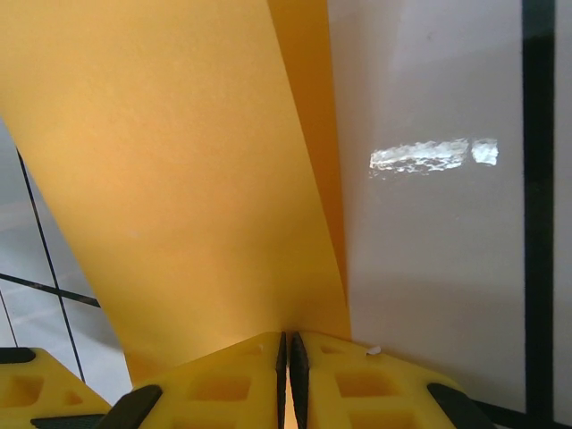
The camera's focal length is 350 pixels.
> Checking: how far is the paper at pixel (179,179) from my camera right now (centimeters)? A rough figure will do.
Approx. 9 cm
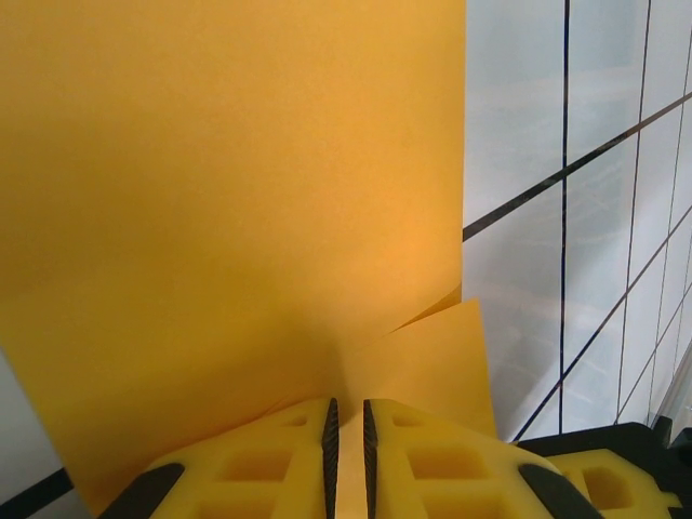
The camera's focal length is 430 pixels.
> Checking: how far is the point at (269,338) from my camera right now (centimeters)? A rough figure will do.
Approx. 8 cm
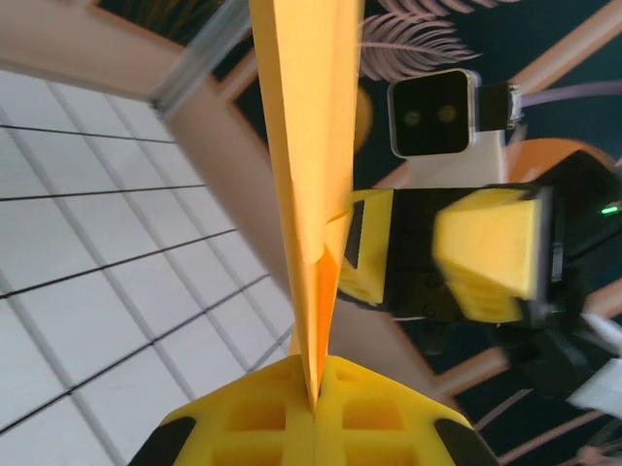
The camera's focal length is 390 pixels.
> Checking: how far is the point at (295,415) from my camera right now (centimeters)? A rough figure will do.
Approx. 6 cm
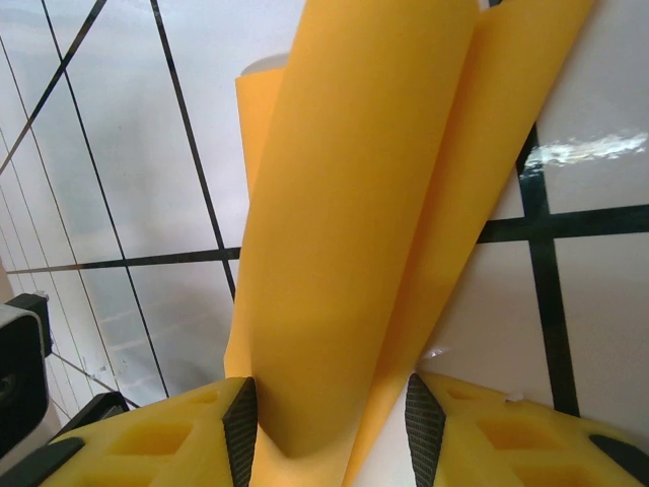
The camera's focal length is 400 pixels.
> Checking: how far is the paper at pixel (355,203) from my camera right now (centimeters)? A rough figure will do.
Approx. 7 cm
